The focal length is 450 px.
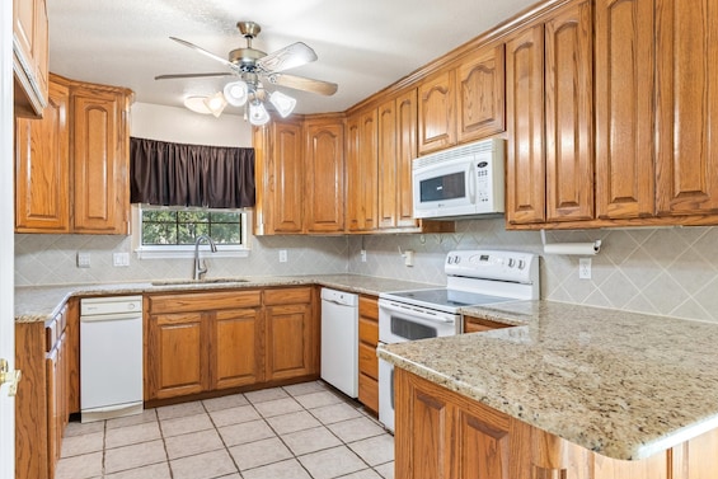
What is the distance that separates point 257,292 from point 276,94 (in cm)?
176

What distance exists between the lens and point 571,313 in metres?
2.12

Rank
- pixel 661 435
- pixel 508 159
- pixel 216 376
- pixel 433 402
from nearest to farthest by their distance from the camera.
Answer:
pixel 661 435 < pixel 433 402 < pixel 508 159 < pixel 216 376

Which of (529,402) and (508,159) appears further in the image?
(508,159)

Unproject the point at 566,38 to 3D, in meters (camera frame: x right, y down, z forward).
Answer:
(0.98, -0.95, 2.08)

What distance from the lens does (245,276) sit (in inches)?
167

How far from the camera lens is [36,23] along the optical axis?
5.66 feet

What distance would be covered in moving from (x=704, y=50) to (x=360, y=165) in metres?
2.60

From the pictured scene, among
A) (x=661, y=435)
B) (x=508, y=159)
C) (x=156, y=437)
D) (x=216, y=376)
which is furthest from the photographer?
(x=216, y=376)

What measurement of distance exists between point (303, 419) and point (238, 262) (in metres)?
1.68

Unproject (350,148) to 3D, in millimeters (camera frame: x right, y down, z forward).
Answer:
(-77, -822, 4012)

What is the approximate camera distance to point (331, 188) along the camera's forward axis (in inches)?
162

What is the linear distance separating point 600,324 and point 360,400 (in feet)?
6.61

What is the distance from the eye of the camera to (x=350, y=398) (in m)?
3.52

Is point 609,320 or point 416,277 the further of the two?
point 416,277

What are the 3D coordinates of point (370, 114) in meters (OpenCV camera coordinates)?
(0.10, -1.04, 3.71)

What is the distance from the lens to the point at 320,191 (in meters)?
4.12

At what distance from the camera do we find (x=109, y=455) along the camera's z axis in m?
2.68

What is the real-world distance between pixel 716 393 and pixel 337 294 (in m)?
2.81

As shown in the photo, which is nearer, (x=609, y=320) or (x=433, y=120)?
(x=609, y=320)

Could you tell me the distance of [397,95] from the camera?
3363 millimetres

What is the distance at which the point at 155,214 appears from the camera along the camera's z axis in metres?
3.99

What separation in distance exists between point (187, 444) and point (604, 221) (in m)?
2.68
